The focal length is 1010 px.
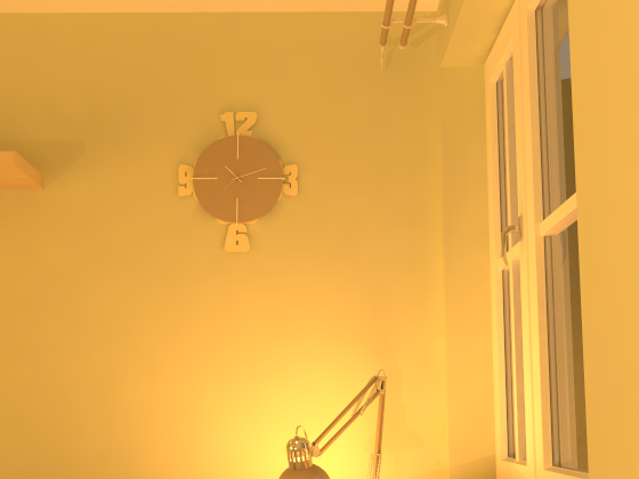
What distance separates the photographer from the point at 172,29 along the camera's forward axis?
3.13 meters

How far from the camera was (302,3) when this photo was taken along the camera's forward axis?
315 cm

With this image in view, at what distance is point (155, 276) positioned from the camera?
300 cm

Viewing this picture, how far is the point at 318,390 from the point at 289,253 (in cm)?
41

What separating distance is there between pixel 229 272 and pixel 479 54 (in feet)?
3.18

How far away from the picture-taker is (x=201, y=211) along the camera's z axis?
9.94ft

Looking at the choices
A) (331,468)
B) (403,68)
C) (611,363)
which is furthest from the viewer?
(403,68)

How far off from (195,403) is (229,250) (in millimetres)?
459

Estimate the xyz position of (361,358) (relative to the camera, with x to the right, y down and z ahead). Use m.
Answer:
(0.12, 0.35, 2.96)

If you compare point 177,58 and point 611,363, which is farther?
point 177,58

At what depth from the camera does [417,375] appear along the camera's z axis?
2.95 metres

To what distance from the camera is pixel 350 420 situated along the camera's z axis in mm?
2690

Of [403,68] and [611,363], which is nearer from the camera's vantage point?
[611,363]

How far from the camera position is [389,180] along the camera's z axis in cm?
305

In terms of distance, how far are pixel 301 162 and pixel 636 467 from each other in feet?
6.49

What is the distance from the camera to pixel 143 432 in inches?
115

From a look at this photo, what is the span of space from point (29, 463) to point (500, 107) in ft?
5.58

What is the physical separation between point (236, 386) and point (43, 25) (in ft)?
4.16

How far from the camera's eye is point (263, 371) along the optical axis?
9.67 feet

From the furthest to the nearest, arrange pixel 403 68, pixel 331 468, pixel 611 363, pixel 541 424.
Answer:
pixel 403 68 → pixel 331 468 → pixel 541 424 → pixel 611 363

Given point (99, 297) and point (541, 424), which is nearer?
point (541, 424)

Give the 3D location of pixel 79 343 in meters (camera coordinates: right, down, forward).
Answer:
(-0.71, 0.31, 2.96)

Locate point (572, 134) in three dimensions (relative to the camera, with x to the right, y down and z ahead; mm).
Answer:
(521, -218, 2101)
